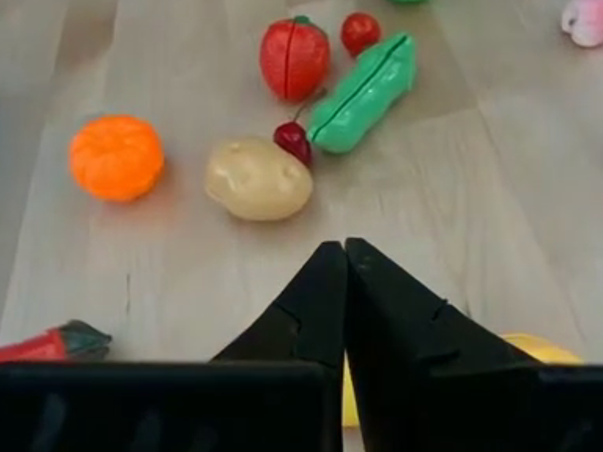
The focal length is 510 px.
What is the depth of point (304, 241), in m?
0.262
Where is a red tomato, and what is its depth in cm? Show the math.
Pixel: (361, 27)
Edge pixels: (343, 42), (375, 20)
Apparent span = sqrt((375 - 343)^2 + (42 - 20)^2) = 39 px
True span: about 2.4 cm
Distance from the camera = focal length * true span / apparent span = 510 * 2.4 / 39 = 31.4 cm
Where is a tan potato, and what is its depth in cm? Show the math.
Pixel: (260, 182)
Edge pixels: (209, 157), (305, 204)
Apparent span = sqrt((305 - 209)^2 + (204 - 157)^2) = 107 px
True span: about 5.5 cm
Distance from the camera = focal length * true span / apparent span = 510 * 5.5 / 107 = 26.2 cm
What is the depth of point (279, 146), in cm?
26.3
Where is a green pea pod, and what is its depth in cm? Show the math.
Pixel: (346, 113)
Edge pixels: (346, 76), (385, 112)
Apparent span = sqrt((385 - 346)^2 + (112 - 76)^2) = 53 px
True span: about 2.9 cm
Distance from the camera = focal length * true span / apparent span = 510 * 2.9 / 53 = 27.9 cm
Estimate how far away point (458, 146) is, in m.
0.275
